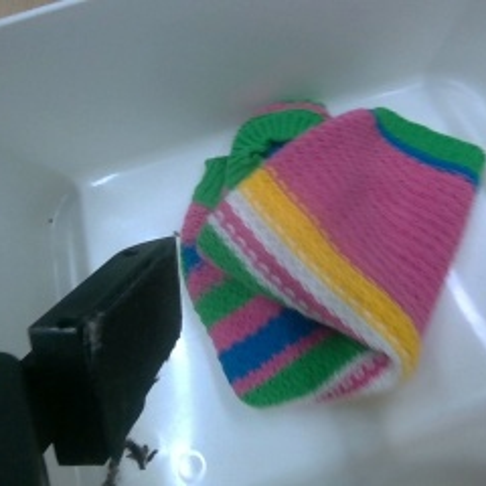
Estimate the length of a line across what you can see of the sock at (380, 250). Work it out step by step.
Real size: about 9.2 cm
Edges: (293, 140), (430, 314)
Apparent size = sqrt((430 - 293)^2 + (314 - 140)^2) = 221 px
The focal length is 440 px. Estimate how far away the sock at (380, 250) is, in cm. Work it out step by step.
Distance = focal length * real size / apparent size = 440 * 9.2 / 221 = 18.3 cm
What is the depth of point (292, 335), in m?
0.185
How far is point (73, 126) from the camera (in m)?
0.212
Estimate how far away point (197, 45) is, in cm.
19.9
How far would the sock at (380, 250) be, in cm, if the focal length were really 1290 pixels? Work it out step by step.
Distance = focal length * real size / apparent size = 1290 * 9.2 / 221 = 53.7 cm
